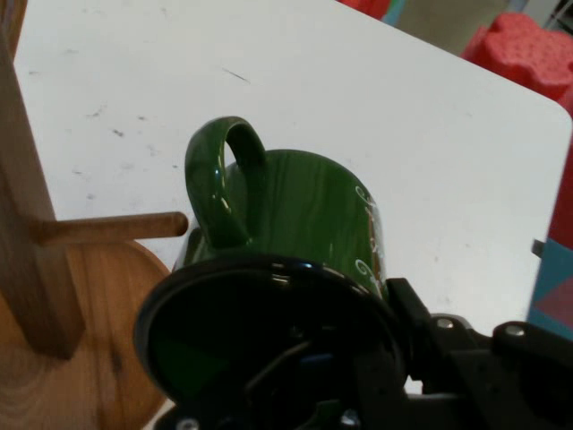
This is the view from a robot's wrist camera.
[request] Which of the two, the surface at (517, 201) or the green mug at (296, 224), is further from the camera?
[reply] surface at (517, 201)
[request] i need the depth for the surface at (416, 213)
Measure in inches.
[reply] 17.4
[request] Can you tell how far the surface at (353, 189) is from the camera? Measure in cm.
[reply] 18.4
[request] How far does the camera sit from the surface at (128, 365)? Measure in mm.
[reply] 330
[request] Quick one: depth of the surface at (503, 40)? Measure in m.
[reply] 0.875
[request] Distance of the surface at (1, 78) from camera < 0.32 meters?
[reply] yes
